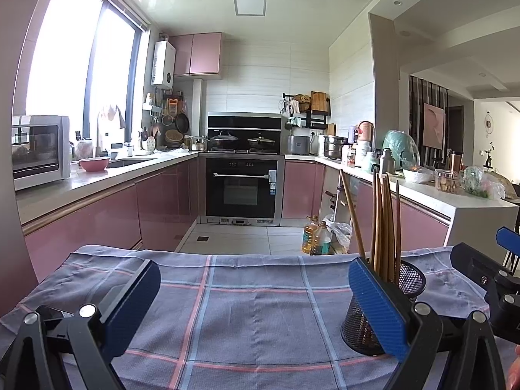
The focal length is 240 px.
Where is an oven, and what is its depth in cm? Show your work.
Location: (242, 187)
Endpoints: (200, 187), (282, 190)
Apparent span = sqrt((282 - 200)^2 + (190 - 187)^2) = 82 px
Actual span: about 87.6 cm
Distance from the camera = focal length * actual span / apparent span = 240 * 87.6 / 82 = 256.4 cm
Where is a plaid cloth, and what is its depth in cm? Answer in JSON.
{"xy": [238, 351], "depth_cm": 22.8}
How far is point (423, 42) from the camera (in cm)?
176.9
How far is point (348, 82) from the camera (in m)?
2.151
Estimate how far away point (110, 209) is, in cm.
84.0
